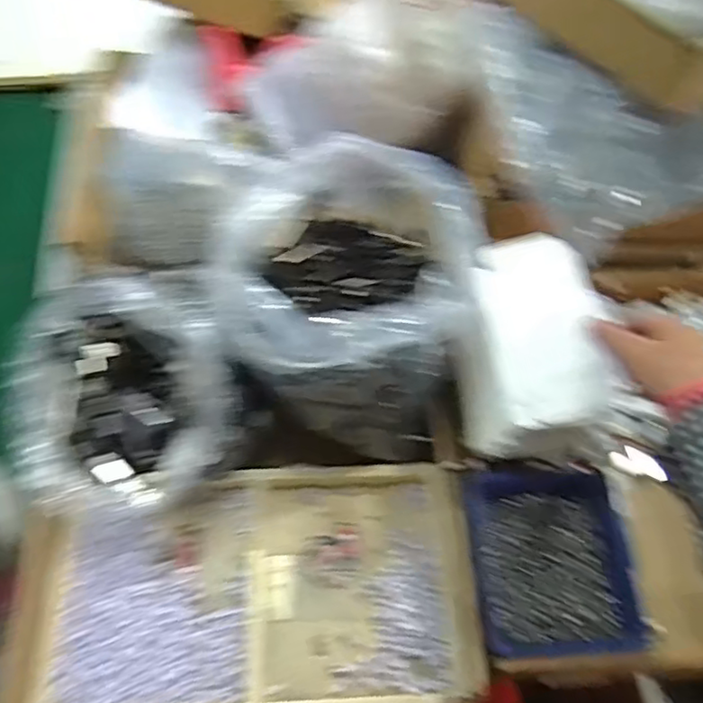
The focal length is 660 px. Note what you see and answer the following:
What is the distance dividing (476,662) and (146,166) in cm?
51.6

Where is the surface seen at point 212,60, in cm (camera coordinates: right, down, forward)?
(-17.7, -37.0, 84.2)

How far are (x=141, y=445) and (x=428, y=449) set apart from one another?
0.852 feet

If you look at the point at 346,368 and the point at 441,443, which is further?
the point at 441,443

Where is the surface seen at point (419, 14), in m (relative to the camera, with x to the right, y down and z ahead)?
(0.069, -0.341, 0.669)

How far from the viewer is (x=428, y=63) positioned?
0.677m

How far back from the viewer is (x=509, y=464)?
577 mm

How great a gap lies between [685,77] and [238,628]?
0.590 m

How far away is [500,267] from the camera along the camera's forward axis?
1.937 ft

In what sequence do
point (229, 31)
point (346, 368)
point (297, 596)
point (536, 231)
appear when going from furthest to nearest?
1. point (229, 31)
2. point (536, 231)
3. point (297, 596)
4. point (346, 368)

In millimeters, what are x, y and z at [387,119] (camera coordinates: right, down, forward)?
(40, -255, 726)

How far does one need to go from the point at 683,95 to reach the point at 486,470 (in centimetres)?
37.5

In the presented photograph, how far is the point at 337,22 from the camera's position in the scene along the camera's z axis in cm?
73.6

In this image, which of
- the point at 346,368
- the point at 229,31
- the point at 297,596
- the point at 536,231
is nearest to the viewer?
the point at 346,368

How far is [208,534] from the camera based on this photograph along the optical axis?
0.574m

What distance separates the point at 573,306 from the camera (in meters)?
0.554

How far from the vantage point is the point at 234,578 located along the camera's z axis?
1.794ft

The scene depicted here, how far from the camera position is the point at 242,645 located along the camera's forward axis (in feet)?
1.690

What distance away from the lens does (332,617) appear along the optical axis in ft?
1.762

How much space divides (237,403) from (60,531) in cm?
17.2

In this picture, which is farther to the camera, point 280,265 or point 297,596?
point 280,265

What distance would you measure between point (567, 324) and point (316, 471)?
0.832 feet
